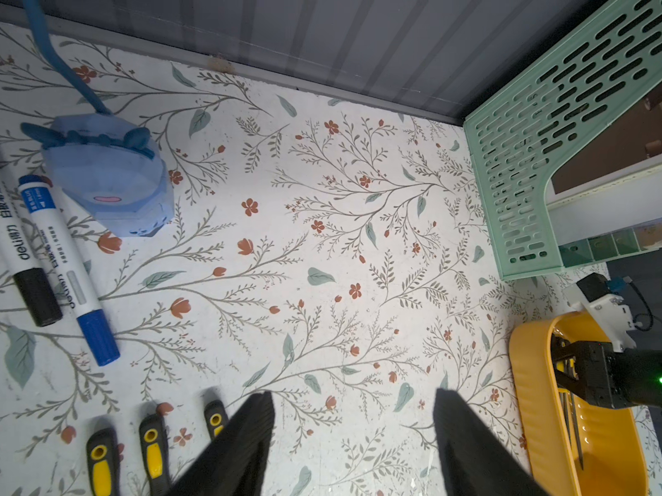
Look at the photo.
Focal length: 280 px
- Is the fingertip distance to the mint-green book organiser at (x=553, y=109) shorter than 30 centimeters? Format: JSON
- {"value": false}
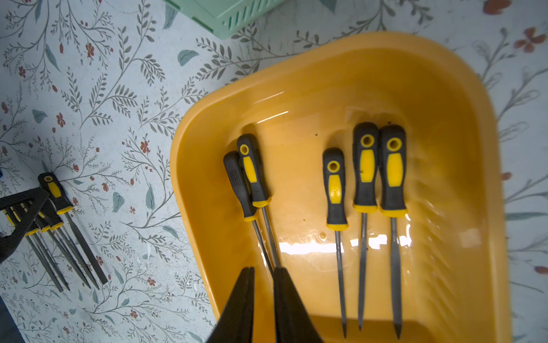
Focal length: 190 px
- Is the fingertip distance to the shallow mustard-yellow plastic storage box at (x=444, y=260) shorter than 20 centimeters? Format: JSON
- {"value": true}
